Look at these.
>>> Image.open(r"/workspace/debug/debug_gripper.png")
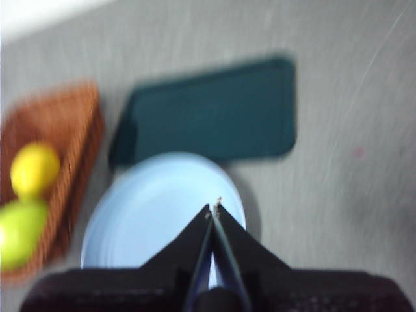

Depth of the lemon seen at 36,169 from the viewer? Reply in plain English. Approximately 38.5 centimetres.
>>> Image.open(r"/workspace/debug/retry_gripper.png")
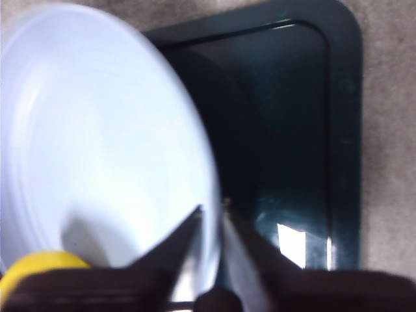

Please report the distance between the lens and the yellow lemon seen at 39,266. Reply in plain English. 15.7 centimetres.
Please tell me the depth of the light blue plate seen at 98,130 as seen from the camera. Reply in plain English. 18.6 centimetres or so.
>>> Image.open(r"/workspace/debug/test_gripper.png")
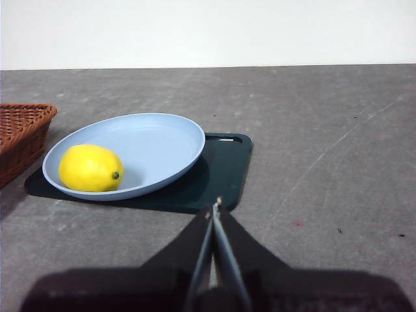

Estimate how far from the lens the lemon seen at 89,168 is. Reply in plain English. It's about 30.1 centimetres away.
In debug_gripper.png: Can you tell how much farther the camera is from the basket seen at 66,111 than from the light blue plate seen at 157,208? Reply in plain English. Close to 12.1 centimetres.
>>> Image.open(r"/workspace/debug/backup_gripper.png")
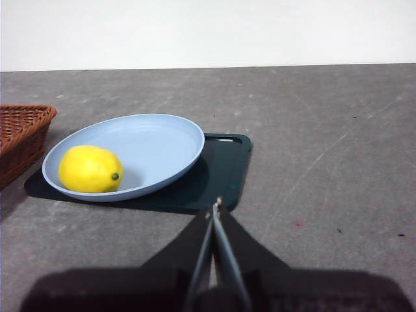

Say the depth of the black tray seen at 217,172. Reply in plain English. It's about 36.1 centimetres away.
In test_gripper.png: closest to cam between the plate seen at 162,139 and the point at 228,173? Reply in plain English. I'd say the point at 228,173.
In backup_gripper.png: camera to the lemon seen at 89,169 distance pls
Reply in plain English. Around 30.1 centimetres.
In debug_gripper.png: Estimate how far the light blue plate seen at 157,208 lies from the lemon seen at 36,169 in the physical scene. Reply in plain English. The distance is about 17.1 centimetres.
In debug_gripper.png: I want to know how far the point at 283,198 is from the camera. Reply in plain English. Somewhere near 30.8 centimetres.
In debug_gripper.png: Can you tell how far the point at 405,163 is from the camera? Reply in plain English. Depth: 28.1 centimetres.
